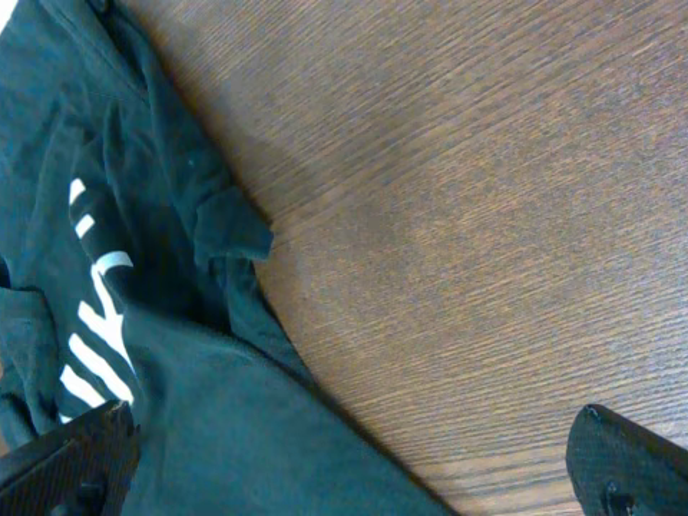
Operator: Find the distance between point (334,244) and the camera.
Robot: Its depth is about 10.0 in.
Operator: Find the distance between point (596,251) and the camera.
Robot: Its depth is about 7.6 in.
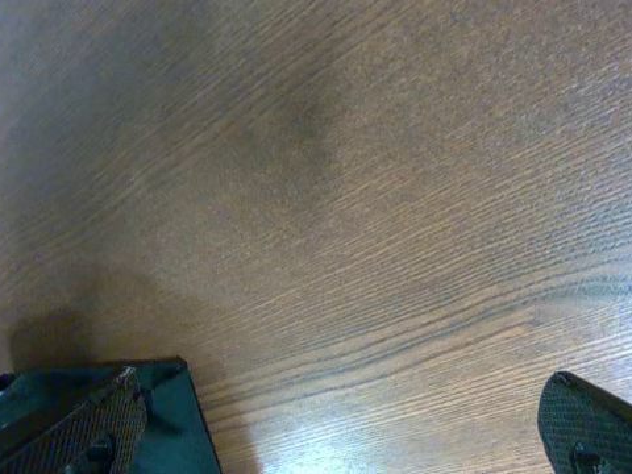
Operator: Find the distance between point (622,208) and the camera.
Robot: Its depth is about 7.4 in.
Operator: Find the distance between point (82,315) and the camera.
Robot: Its depth is about 13.7 in.
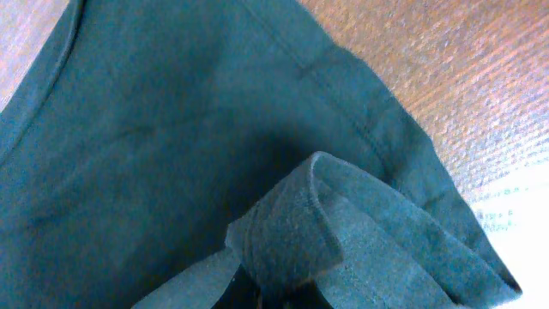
Operator: Find the distance between point (57,66) and the camera.
Robot: Its depth is about 9.3 in.
Operator: Find the distance between point (361,173) and the camera.
Robot: Its depth is about 5.7 in.
